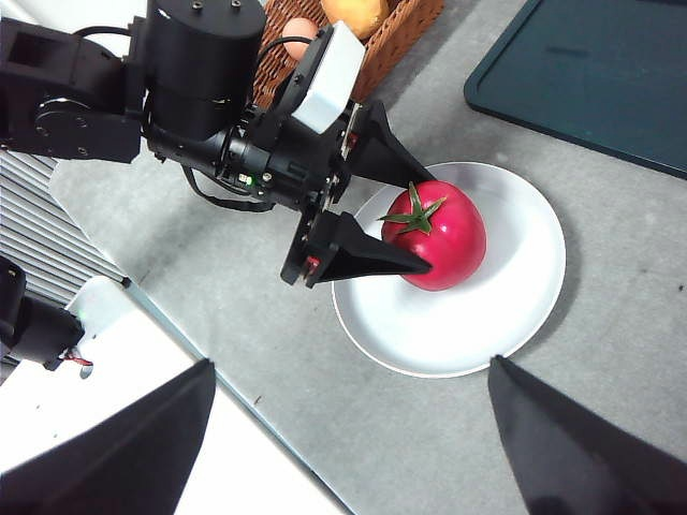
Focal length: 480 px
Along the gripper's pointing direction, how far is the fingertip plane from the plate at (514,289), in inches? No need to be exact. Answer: 9 inches
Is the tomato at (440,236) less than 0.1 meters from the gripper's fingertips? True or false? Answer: false
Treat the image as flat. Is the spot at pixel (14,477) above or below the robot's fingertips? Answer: below
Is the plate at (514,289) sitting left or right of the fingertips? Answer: right
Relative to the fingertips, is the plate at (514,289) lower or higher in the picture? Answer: higher
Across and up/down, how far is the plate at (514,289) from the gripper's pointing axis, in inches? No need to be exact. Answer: right: 5 inches; down: 3 inches
